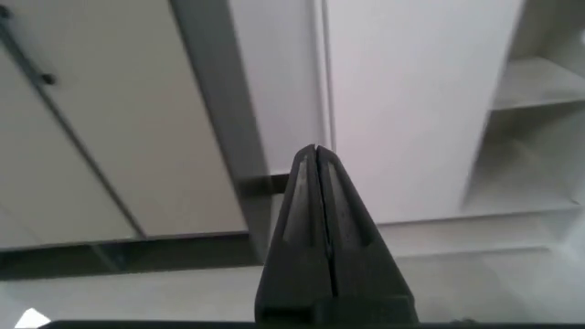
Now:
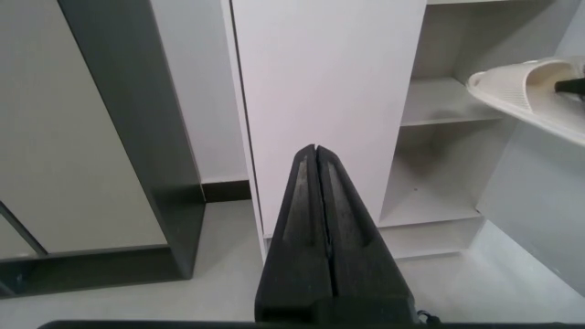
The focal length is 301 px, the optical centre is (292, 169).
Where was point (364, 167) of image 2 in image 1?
[446, 155]
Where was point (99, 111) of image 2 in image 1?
[195, 106]
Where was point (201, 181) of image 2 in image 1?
[270, 173]
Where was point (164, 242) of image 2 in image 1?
[245, 229]
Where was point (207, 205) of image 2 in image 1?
[273, 196]
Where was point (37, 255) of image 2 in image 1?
[138, 238]
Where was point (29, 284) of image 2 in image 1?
[128, 264]
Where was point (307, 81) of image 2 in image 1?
[393, 68]
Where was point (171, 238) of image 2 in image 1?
[250, 225]
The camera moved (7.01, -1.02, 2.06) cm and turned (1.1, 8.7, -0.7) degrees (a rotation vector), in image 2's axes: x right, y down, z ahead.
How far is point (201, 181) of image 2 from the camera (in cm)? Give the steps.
Same point in image 1: (270, 173)
Lens distortion: small
With the camera's turn undone = (270, 173) rotated by (-1.1, -8.7, 0.7) degrees = (223, 178)
Shift in x = 223 - 201 = 22 px
Pixels from centre = 223 - 292 = -69 px
Depth = (focal length × move right - pixels from centre × move ahead) / shift = (301 × 7.01 - (-69) × 2.06) / 22 = (2110.01 - (-142.14)) / 22 = 2252.15 / 22 = 102.4 cm
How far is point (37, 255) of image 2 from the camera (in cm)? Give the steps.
Same point in image 1: (138, 238)
Lens distortion: small
With the camera's turn undone = (138, 238) rotated by (-1.1, -8.7, 0.7) degrees = (73, 249)
Shift in x = 73 - 37 = 36 px
Pixels from centre = 73 - 292 = -219 px
Depth = (focal length × move right - pixels from centre × move ahead) / shift = (301 × 7.01 - (-219) × 2.06) / 36 = (2110.01 - (-451.14)) / 36 = 2561.15 / 36 = 71.1 cm
